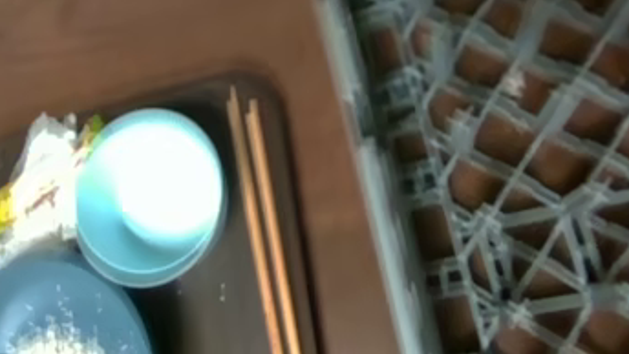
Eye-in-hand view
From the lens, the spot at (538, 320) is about 38.5 centimetres away.
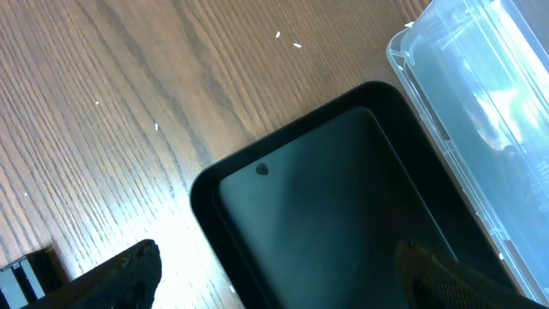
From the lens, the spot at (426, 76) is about 26.9 centimetres away.
